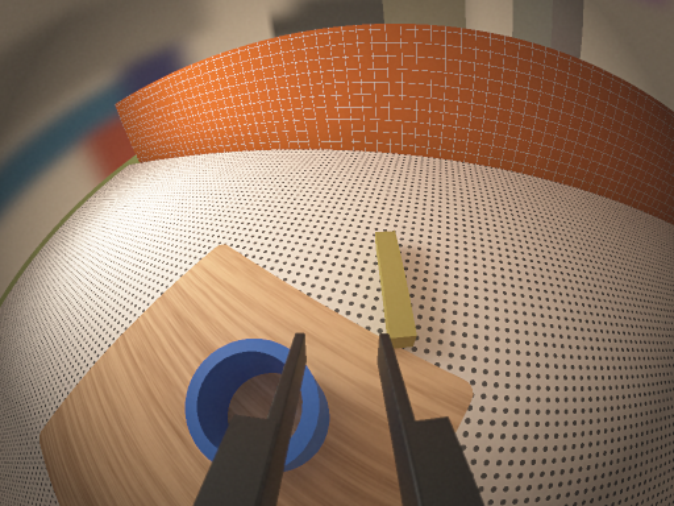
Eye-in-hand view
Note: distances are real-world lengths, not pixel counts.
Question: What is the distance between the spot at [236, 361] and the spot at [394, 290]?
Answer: 14.3 centimetres

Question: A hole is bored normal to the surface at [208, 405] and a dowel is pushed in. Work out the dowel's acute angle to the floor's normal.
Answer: 90°

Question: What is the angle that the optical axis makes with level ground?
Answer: 45°

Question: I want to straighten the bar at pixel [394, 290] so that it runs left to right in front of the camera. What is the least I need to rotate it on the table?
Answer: 90°

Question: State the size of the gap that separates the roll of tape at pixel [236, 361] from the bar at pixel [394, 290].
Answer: 6.5 centimetres

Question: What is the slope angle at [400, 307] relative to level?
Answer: 0°

